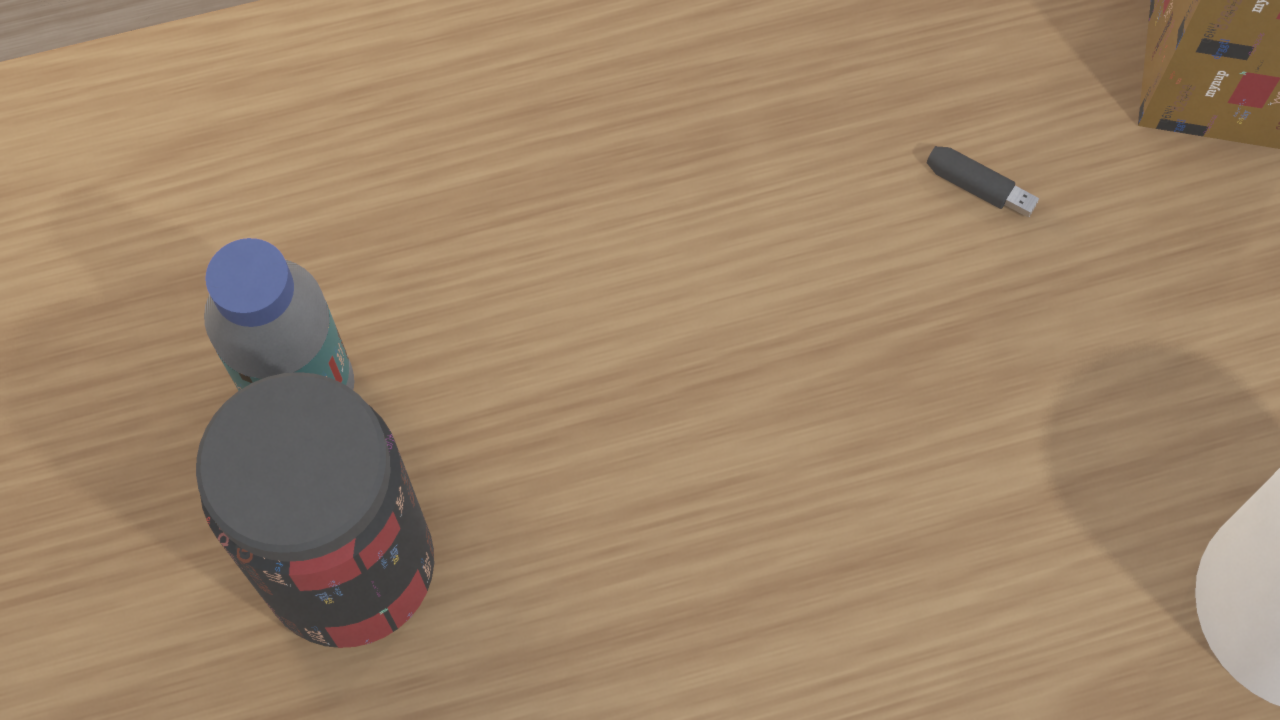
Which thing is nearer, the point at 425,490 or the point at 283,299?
the point at 283,299

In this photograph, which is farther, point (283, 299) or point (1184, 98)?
point (1184, 98)

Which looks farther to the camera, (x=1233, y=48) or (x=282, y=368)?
(x=1233, y=48)

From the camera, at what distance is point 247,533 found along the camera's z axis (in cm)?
61.7

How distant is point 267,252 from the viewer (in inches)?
26.83

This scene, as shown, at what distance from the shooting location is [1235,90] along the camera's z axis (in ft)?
2.571

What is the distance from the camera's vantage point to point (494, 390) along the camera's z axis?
779mm

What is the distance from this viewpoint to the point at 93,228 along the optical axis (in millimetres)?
808

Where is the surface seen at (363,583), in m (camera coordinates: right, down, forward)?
(-0.099, 0.080, 0.664)

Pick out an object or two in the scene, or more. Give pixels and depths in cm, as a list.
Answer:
- plug (980, 180): 80.1 cm

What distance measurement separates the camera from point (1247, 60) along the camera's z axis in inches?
30.00

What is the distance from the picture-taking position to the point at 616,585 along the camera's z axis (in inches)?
29.45

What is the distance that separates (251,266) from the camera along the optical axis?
26.75 inches

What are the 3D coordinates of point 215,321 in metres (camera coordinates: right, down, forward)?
(-0.159, -0.014, 0.696)

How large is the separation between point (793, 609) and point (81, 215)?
35.2cm

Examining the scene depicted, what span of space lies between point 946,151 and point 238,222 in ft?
1.016

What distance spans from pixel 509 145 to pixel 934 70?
0.194 meters

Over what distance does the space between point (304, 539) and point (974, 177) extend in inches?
13.58
